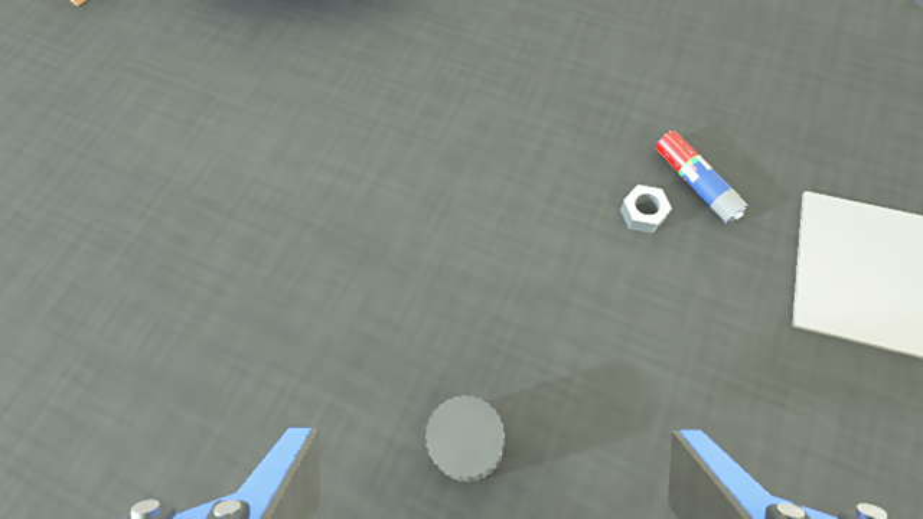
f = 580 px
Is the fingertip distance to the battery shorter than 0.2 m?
yes
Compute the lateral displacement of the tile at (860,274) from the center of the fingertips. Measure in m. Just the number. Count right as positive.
0.145
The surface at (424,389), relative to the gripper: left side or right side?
left
